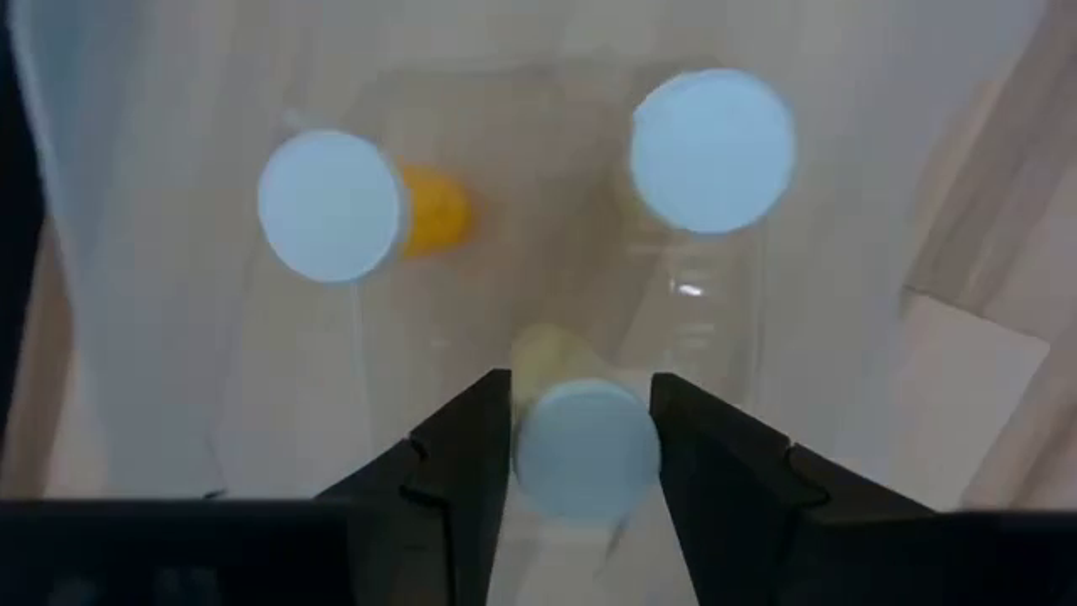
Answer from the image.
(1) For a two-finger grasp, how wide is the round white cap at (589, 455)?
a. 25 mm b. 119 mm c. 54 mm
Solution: a
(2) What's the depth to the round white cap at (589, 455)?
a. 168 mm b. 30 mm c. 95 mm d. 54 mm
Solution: c
